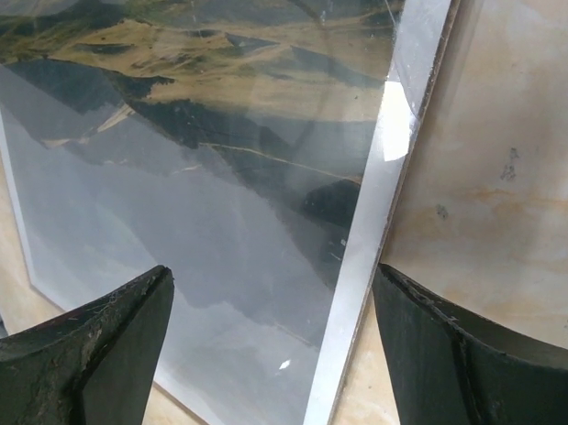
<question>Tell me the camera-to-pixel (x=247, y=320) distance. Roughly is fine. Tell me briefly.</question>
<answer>Roughly 21 cm from the viewpoint.</answer>
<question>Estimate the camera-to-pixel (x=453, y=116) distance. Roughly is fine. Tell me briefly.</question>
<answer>About 12 cm from the camera.</answer>
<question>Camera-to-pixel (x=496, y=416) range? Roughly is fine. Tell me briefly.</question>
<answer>7 cm, roughly.</answer>
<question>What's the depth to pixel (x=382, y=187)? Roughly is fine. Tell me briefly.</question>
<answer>14 cm from the camera.</answer>
